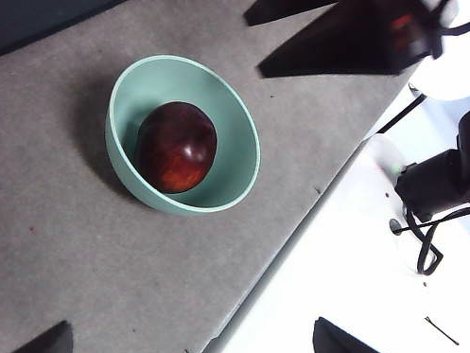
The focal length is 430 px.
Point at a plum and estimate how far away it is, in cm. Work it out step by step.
Location: (176, 146)
Edge pixels: (144, 119), (207, 174)
Size in pixels = √((207 − 144)² + (174 − 119)²) = 84 px
Physical size ≈ 6.0 cm
Depth = focal length × physical size / size in pixels = 430 × 6.0 / 84 = 30.7 cm
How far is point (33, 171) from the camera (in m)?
0.30
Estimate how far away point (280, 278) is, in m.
0.37
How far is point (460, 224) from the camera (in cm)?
53.2
